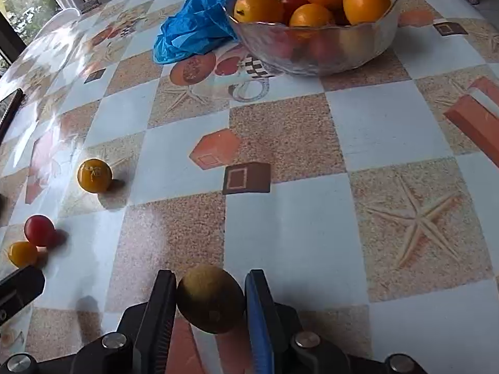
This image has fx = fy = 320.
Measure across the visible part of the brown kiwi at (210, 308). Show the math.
Real size: about 2.7 cm
Endpoints: (210, 264), (210, 333)
Size in pixels = 333 - 264 = 69 px
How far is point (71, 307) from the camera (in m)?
0.166
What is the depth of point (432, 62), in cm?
16.4
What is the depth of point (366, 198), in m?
0.139
